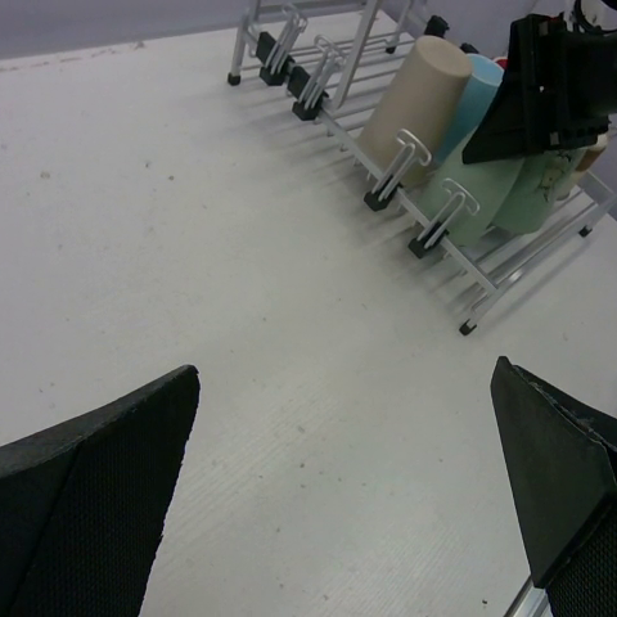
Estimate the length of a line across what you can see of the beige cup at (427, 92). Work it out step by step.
True span ~ 13.1 cm
Edges: (382, 167), (455, 48)
Span in pixels = sqrt((455 - 382)**2 + (167 - 48)**2) = 140 px
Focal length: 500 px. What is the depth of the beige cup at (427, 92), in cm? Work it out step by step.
Depth = focal length * true span / span in pixels = 500 * 13.1 / 140 = 46.8 cm
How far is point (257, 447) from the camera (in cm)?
39.0
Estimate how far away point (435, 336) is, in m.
0.513
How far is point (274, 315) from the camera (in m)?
0.458
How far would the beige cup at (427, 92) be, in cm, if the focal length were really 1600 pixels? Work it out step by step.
Depth = focal length * true span / span in pixels = 1600 * 13.1 / 140 = 149.7 cm
